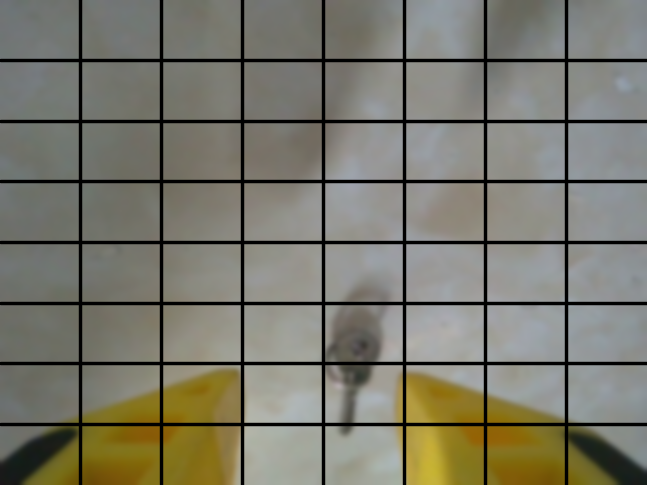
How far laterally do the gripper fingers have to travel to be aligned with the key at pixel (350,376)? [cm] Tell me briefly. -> Should be 0.9 cm right.
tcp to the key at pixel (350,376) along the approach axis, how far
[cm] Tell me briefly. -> 2.1 cm or so.
